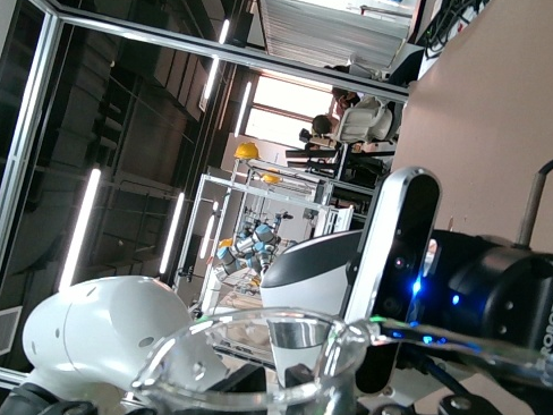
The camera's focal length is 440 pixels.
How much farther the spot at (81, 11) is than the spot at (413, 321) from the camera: 47.2in.
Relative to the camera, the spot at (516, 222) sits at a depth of 19.4in.
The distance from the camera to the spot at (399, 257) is 7.6in.
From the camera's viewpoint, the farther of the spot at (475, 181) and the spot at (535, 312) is the spot at (475, 181).
